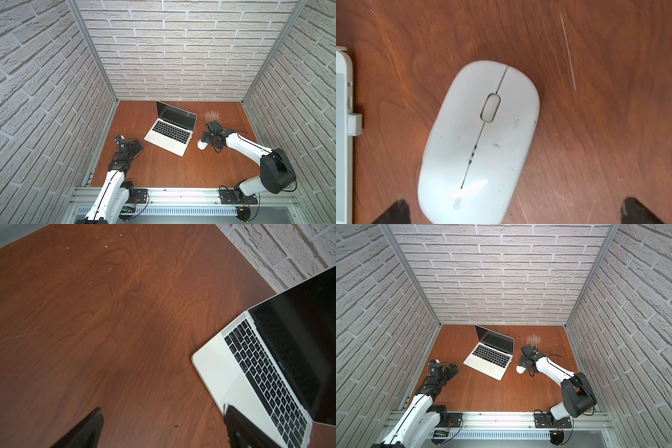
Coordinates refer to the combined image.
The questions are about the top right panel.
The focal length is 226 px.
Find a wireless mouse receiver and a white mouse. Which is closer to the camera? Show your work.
Wireless mouse receiver: pixel (354, 125), depth ≈ 16.8 cm
White mouse: pixel (478, 148), depth ≈ 12.6 cm
Depths: 12.6 < 16.8
Closer to the camera: white mouse
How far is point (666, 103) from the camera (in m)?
0.142
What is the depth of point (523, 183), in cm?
15.8
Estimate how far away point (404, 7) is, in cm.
16.4
